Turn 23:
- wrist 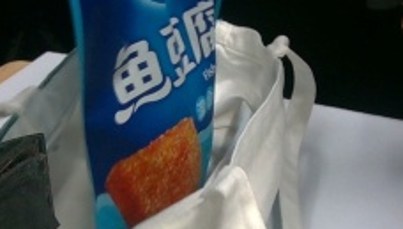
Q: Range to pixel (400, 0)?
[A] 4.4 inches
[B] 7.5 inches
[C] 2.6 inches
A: B
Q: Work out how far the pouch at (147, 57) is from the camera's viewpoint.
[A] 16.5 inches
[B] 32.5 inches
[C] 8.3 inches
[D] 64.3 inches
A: C
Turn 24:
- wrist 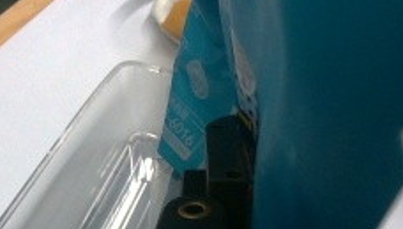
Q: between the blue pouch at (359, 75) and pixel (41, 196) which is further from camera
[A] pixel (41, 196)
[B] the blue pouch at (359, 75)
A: A
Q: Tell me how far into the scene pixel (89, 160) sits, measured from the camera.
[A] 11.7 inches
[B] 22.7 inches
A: A
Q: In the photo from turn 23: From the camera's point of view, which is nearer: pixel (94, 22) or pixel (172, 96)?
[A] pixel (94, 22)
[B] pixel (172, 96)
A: A
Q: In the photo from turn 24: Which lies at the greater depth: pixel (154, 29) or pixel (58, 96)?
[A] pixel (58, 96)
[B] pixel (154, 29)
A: B
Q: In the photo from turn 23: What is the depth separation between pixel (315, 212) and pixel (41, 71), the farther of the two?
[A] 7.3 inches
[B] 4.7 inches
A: A
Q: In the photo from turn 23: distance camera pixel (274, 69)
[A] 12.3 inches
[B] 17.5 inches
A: A
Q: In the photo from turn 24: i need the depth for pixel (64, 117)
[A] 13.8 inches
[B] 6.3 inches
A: A
